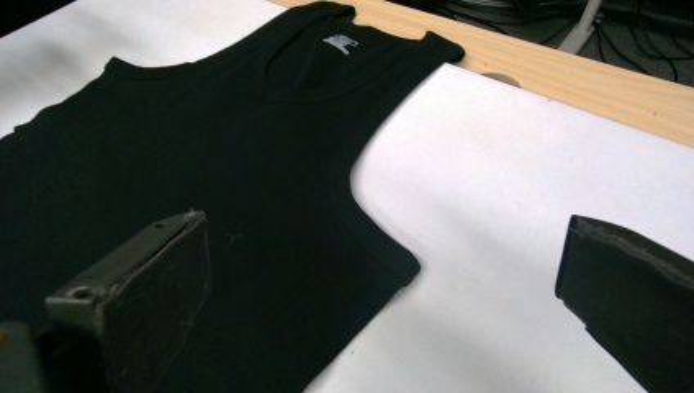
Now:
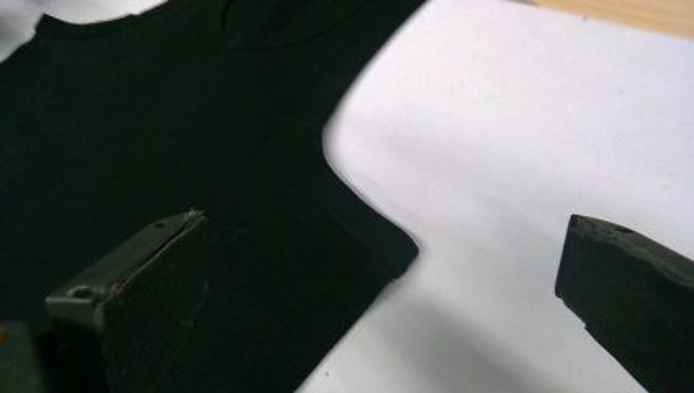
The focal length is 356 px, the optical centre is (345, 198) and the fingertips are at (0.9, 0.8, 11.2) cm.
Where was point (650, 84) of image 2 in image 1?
[591, 155]
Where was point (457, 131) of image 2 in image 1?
[452, 181]
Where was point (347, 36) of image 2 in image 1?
[368, 98]
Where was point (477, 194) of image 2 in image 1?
[466, 228]
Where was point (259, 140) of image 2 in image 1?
[299, 176]
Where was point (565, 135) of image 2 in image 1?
[530, 188]
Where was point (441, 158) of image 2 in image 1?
[439, 200]
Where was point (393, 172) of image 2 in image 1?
[403, 209]
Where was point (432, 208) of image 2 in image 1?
[432, 237]
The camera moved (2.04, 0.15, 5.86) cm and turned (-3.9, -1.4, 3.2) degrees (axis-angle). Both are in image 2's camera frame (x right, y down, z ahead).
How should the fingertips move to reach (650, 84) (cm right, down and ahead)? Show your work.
Same point in image 1: (591, 155)
Lens distortion: small
Without the rotation = (591, 155) rotated by (3.9, 1.4, -3.2) degrees = (604, 115)
Parallax in x = 604 − 650 = -46 px
Pixels from centre = 604 − 345 = 259 px
Depth = (focal length × move right − pixels from centre × move ahead) ÷ parallax = (356 × 2.04 − 259 × 5.86) ÷ (-46) = (726.24 − 1517.74) ÷ (-46) = -791.5 ÷ (-46) = 17.2 cm
Right of the camera ≈ 14.9 cm
Down from the camera ≈ -5.6 cm
Offset = (right, down, depth) − fingertips = (14.9, -5.6, 17.2) − (0.9, 0.8, 11.2) = (14.0, -6.4, 6.0) cm
Between the fingers? no
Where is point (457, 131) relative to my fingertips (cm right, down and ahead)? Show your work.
Same point in image 1: (452, 181)
Lens distortion: small
Without the rotation = (452, 181) rotated by (3.9, 1.4, -3.2) degrees = (460, 150)
Parallax in y = 150 − 131 = 19 px
Pixels from centre = 150 − 198 = -48 px
Depth = (focal length × move down − pixels from centre × move ahead) ÷ parallax = (356 × 0.15 − (-48) × 5.86) ÷ 19 = (53.4 − (-281.28)) ÷ 19 = 334.68 ÷ 19 = 17.6 cm
Right of the camera = (x − centre x) × depth ÷ focal length = (457 − 345) × 17.6 ÷ 356 = 5.5 cm
Down from the camera = (y − centre y) × depth ÷ focal length = (131 − 198) × 17.6 ÷ 356 = -3.3 cm
Offset = (right, down, depth) − fingertips = (5.5, -3.3, 17.6) − (0.9, 0.8, 11.2) = (4.6, -4.1, 6.4) cm
Between the fingers? no
